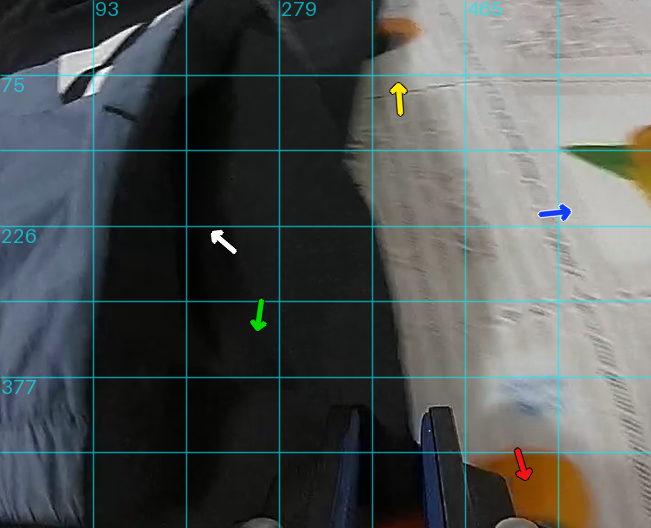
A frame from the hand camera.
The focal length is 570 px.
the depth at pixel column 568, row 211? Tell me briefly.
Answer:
Pixel column 568, row 211 is at a depth of 19.7 cm.
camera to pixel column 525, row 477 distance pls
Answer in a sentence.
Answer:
Measured from the camera, pixel column 525, row 477 is 14.0 cm away.
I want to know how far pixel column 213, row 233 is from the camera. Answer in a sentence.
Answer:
From the lens, pixel column 213, row 233 is about 15.8 cm away.
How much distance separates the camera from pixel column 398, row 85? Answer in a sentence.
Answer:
The camera sees pixel column 398, row 85 at a depth of 26.2 cm.
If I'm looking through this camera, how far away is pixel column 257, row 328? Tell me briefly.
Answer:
The camera depth at pixel column 257, row 328 is 14.7 cm.
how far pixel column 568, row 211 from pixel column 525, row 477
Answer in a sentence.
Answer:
The actual distance between pixel column 568, row 211 and pixel column 525, row 477 is close to 10.4 cm.
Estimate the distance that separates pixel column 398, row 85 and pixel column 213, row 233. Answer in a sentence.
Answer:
As the crow flies, pixel column 398, row 85 to pixel column 213, row 233 is 14.6 cm.
